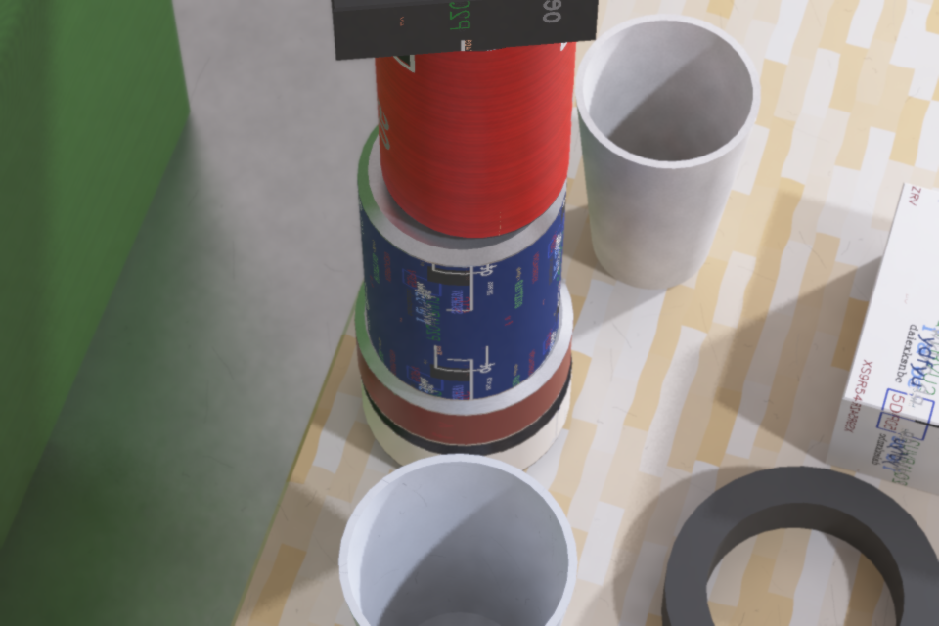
Estimate how far from the lens the cup at pixel (662, 115) is. Report lengths in cm.

110.7

I'd like to know which is nearer the camera: pixel (193, 302) or pixel (684, 31).

pixel (684, 31)

Would you say pixel (361, 311) sits under 200 cm away from the camera? True or false?

True

Any idea how far pixel (872, 578) is from the cup at pixel (662, 115) in cm?

20.7

Pixel (842, 318) — depth in cm?

112.1

Between pixel (486, 564) and pixel (253, 325), which is further from where the shot was taken?

pixel (253, 325)

How far off is pixel (872, 578) from whoever took this picture in cm?

106.4

